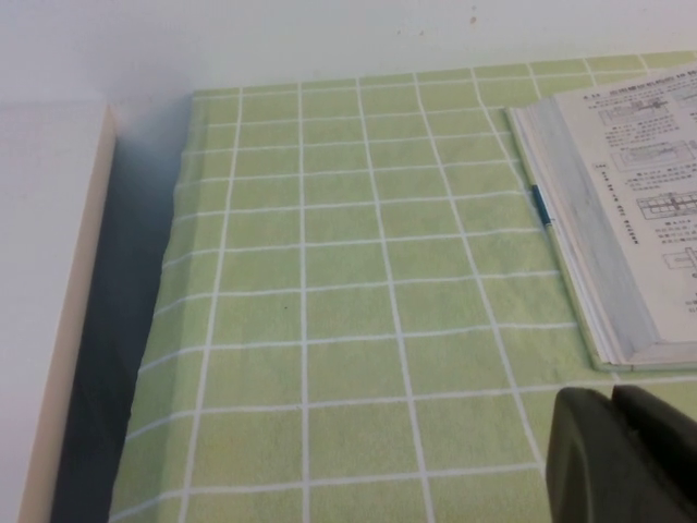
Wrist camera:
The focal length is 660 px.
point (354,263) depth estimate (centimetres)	37.1
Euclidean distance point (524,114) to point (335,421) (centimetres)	30.2
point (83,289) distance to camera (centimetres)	37.9
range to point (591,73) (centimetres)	53.8
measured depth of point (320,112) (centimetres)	50.7
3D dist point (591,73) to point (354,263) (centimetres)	30.0
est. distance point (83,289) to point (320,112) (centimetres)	22.6
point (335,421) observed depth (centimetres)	29.1
